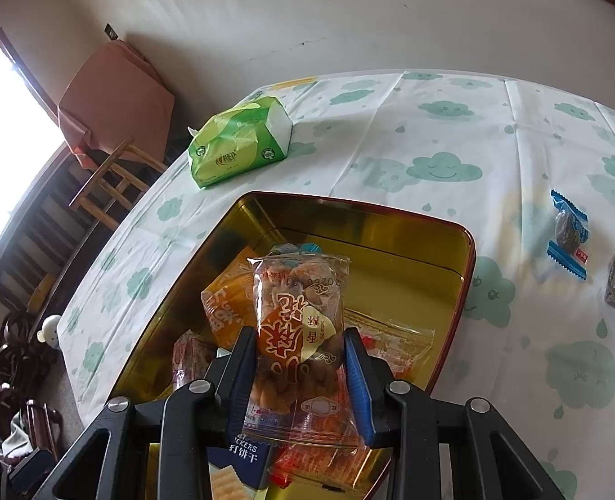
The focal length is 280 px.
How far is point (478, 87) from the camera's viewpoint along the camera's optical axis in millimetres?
288

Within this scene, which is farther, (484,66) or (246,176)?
(484,66)

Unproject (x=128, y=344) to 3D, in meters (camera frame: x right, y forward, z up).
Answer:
(-0.196, 0.246, -0.102)

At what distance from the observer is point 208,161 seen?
0.33m

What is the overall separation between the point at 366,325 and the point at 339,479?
0.284ft

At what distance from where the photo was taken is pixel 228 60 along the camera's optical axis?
1300 millimetres

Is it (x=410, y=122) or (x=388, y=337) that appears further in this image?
(x=410, y=122)

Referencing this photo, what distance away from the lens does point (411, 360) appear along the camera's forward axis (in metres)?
0.13

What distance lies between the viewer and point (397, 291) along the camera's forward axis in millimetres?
174

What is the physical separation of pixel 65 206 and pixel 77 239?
0.33 metres

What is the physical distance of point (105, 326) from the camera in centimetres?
28.3

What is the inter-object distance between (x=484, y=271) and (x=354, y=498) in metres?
0.16

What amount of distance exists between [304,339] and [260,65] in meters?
1.57

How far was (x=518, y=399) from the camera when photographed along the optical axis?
104mm

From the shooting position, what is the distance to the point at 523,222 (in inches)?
6.41

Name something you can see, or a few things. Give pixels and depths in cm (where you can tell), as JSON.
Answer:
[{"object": "green tissue pack", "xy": [239, 146], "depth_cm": 31.3}, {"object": "blue-wrapped snack", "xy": [569, 234]}, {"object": "clear orange-printed snack bag", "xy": [297, 313]}]

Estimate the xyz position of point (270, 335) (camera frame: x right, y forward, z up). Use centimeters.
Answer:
(-1.5, 11.1, -3.5)

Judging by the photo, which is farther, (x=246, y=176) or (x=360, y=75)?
(x=360, y=75)
